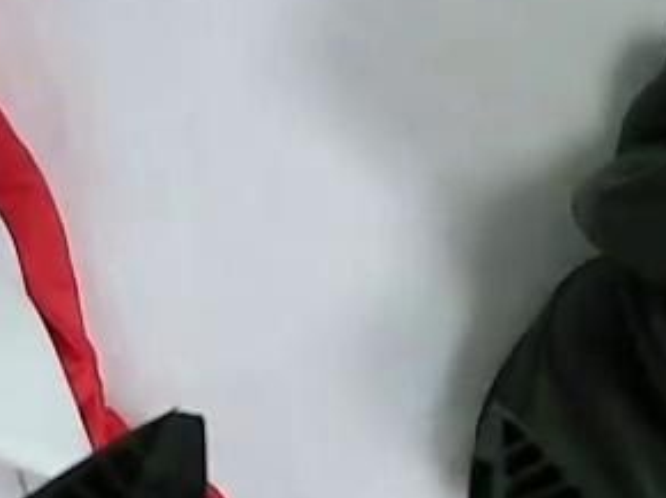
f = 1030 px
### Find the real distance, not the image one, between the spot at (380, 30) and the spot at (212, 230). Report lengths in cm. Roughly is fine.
Roughly 6 cm

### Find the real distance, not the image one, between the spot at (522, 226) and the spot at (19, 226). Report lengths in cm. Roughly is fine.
Roughly 11 cm

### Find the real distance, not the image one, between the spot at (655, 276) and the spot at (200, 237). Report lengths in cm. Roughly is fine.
Roughly 10 cm

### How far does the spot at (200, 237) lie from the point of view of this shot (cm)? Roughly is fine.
Roughly 23 cm

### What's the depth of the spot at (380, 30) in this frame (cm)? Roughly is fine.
Roughly 23 cm

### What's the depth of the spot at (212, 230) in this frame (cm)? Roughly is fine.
Roughly 23 cm

